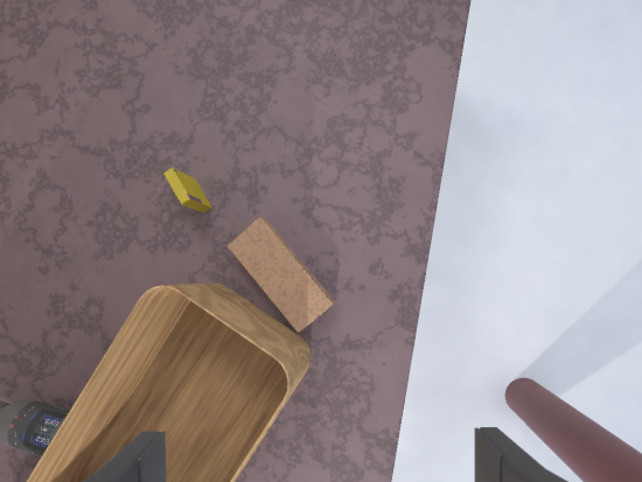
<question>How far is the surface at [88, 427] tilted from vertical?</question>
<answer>approximately 0°</answer>
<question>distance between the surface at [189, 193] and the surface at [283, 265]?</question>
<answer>approximately 122 mm</answer>
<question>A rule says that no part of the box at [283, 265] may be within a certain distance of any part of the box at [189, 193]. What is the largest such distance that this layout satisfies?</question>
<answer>approximately 53 mm</answer>
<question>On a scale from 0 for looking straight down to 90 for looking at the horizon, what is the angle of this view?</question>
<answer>approximately 9°</answer>
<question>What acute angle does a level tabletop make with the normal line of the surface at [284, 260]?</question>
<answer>approximately 90°</answer>
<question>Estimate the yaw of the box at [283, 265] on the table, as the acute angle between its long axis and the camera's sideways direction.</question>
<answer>approximately 50°</answer>
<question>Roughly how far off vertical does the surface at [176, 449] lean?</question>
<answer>approximately 90°</answer>
